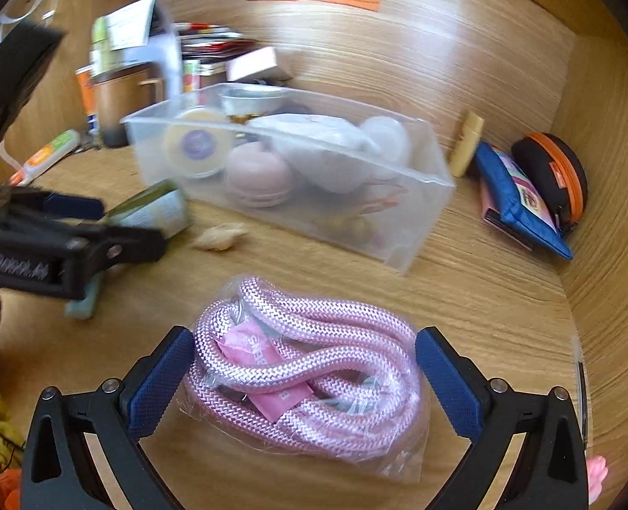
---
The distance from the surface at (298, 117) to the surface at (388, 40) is 0.233 metres.
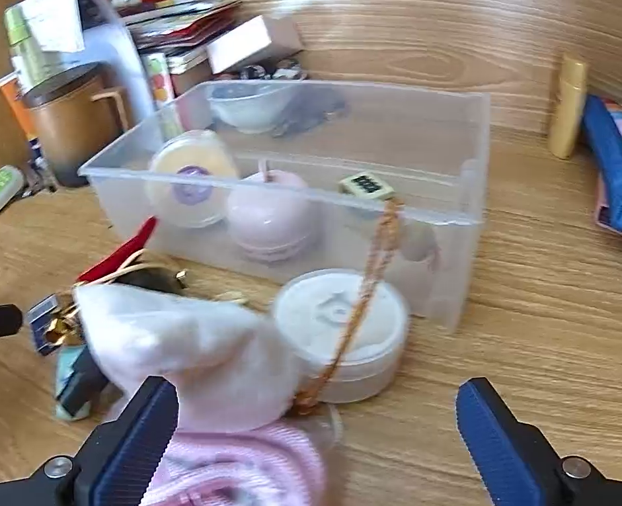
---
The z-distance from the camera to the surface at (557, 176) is 0.316 metres.
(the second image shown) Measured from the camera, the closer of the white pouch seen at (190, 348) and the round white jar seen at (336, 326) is the white pouch.
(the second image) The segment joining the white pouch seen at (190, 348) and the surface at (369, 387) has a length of 0.094 metres.
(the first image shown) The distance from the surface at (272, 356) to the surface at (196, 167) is 0.151 metres.
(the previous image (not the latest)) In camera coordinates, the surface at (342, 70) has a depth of 0.320 metres.
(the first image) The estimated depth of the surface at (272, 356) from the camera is 0.101 metres.
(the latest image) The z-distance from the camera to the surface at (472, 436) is 0.091 metres.
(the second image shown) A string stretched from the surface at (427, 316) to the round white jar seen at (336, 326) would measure 0.062 metres.
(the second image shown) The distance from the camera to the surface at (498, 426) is 0.080 metres.
